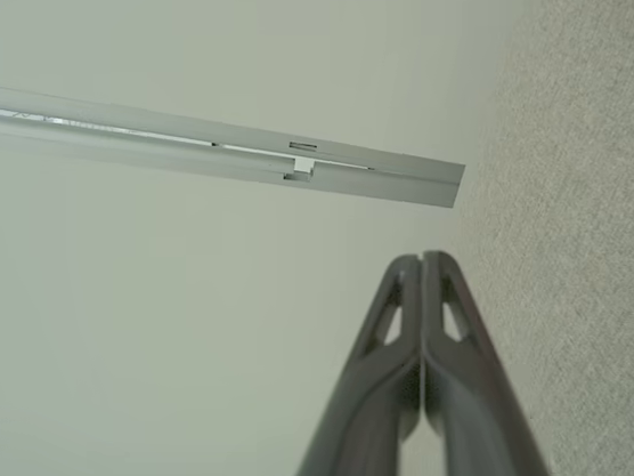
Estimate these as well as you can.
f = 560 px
Is pixel (585, 368) further back in the scene than pixel (10, 347)?
[1] No
[2] Yes
1

Of pixel (576, 265) and pixel (7, 418), which one is farther from the camera?
[1] pixel (576, 265)
[2] pixel (7, 418)
2

Find which of pixel (108, 387) and pixel (90, 238) lies farther from the camera.
[1] pixel (90, 238)
[2] pixel (108, 387)
2

